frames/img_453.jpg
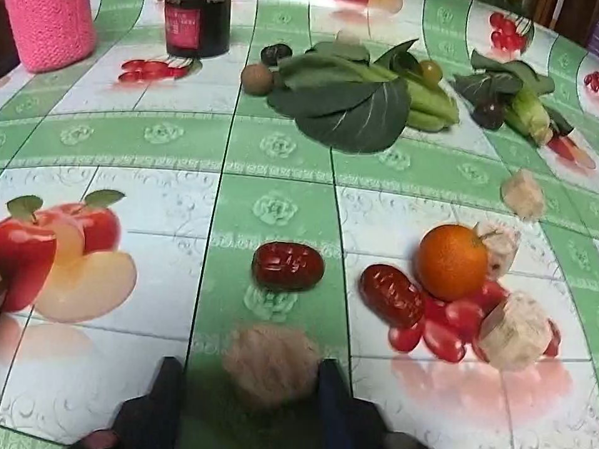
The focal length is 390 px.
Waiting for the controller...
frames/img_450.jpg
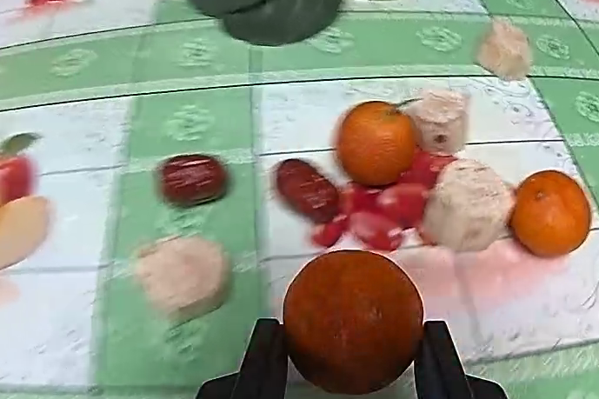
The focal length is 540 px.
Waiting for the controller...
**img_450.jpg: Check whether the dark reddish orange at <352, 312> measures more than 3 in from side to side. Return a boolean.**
false

